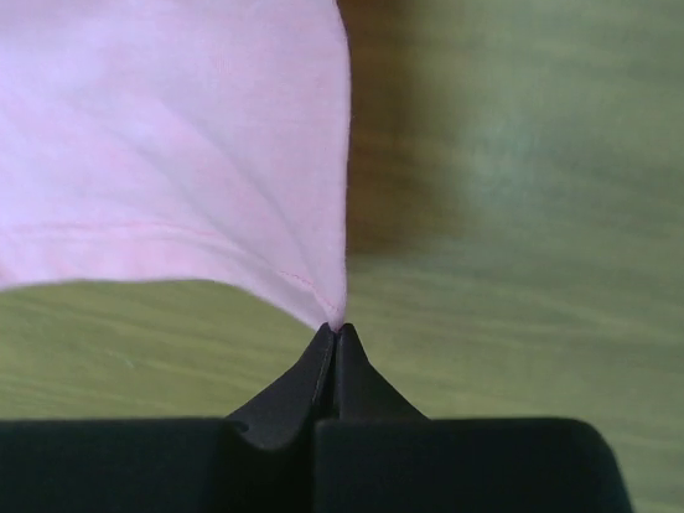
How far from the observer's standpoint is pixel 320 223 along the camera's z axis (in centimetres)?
17.1

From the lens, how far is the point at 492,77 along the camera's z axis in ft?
0.453

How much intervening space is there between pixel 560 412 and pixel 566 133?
0.121 m

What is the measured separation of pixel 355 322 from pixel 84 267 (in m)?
0.110

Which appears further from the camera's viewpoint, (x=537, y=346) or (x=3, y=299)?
(x=3, y=299)

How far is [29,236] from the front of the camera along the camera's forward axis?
7.51 inches

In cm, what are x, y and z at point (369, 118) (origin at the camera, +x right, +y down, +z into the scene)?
(0.9, -4.2, 15.0)

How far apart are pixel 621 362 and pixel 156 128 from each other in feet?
0.622

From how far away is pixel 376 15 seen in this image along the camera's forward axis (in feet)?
0.442

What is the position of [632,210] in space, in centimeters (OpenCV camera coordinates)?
(9.3, -1.5, 15.2)

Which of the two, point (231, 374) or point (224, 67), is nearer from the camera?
point (224, 67)

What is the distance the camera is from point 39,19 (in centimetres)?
14.8

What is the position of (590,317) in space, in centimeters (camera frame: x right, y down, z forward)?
(9.1, 2.3, 17.5)

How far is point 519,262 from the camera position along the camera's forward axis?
16.8 cm

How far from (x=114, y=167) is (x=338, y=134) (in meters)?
0.080

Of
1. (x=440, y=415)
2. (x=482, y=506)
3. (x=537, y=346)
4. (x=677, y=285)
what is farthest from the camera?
(x=440, y=415)

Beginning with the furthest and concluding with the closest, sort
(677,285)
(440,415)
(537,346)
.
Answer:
(440,415)
(537,346)
(677,285)

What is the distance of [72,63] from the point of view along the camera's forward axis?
154mm

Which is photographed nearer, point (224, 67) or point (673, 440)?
point (224, 67)

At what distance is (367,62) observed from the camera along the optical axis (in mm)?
142

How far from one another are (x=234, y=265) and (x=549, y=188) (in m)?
0.114

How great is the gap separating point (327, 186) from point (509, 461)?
0.138 meters

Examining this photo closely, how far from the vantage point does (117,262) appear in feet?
0.634
